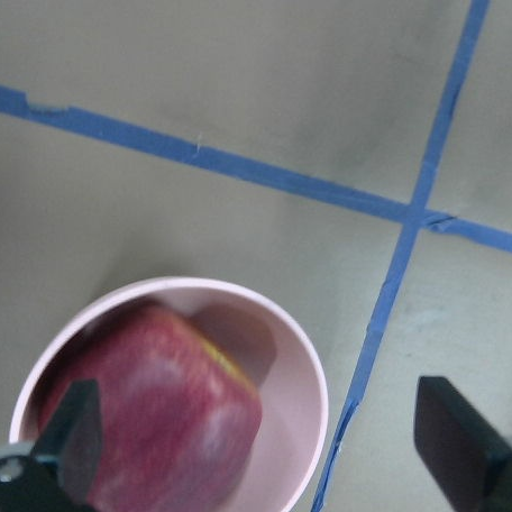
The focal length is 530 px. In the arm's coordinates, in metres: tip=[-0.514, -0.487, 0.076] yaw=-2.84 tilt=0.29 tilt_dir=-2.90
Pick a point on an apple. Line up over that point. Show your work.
Apple: at (180, 404)
Going straight down, the gripper lands at: (197, 317)
Gap right in the image ≈ -0.015 m
Gap up in the image ≈ -0.022 m
Image right, in the arm's axes = (cos(yaw), sin(yaw)) = (cos(-2.84), sin(-2.84)) = (-0.955, -0.297)
Image up, in the arm's axes = (-sin(yaw), cos(yaw)) = (0.297, -0.955)
Move = gap right · image right + gap up · image up = -0.015 · (-0.955, -0.297) + (-0.022) · (0.297, -0.955) = (0.008, 0.025) m
Goal = tip + move = (-0.514, -0.487) + (0.008, 0.025) = (-0.506, -0.462) m
Distance to move = √(0.008² + 0.025²) = 0.026 m
Lined up before moving (within 0.02 m)? 0.026 ≥ 0.02, so no
